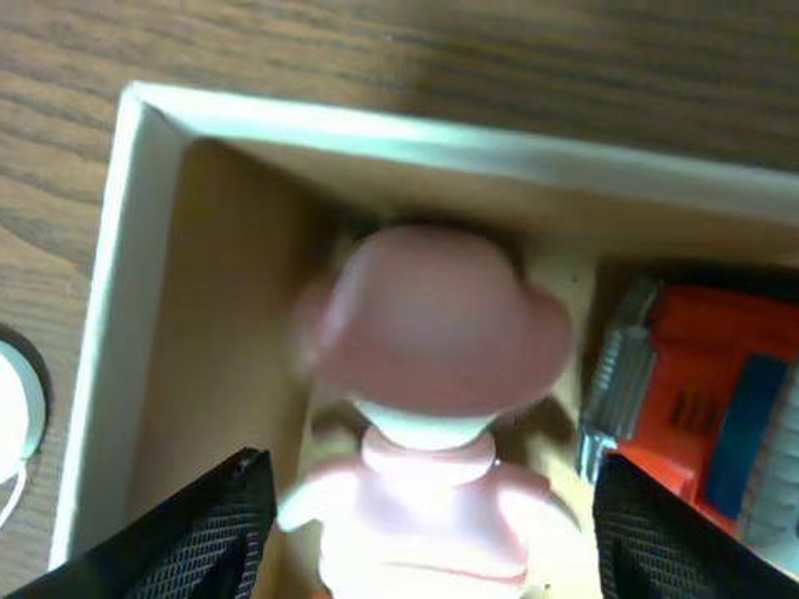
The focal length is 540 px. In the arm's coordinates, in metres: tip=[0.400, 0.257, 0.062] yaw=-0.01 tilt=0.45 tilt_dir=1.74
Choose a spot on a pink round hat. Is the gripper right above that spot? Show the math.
Pink round hat: pixel (433, 333)
Going straight down, the gripper lands at: (437, 453)
Error right in the image: about 0.000 m
Error up in the image: about 0.028 m
Image right, in the arm's axes = (cos(yaw), sin(yaw)) = (cos(-0.01), sin(-0.01)) = (1.000, -0.010)
Image up, in the arm's axes = (-sin(yaw), cos(yaw)) = (0.010, 1.000)
Move = error right * image right + error up * image up = 0.000 * (1.000, -0.010) + 0.028 * (0.010, 1.000) = (0.000, 0.028) m
Target = tip + move = (0.400, 0.257) + (0.000, 0.028) = (0.400, 0.285) m
Distance to move = sqrt(0.000^2 + 0.028^2) = 0.028 m
Lined up (within 0.02 m)? 0.028 >= 0.02, so no
